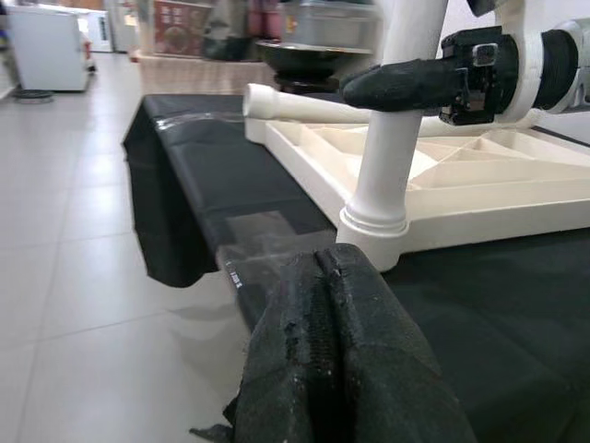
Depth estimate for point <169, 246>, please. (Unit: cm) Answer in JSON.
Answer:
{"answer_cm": 94.5}
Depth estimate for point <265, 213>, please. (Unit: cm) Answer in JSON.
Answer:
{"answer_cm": 37.6}
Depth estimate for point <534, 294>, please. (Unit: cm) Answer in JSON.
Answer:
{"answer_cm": 29.5}
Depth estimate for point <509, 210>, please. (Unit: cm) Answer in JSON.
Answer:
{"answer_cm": 34.7}
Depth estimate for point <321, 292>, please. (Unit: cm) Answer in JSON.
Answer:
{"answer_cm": 7.2}
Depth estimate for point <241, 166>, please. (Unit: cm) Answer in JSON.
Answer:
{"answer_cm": 47.9}
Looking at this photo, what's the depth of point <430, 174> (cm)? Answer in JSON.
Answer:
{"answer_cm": 42.4}
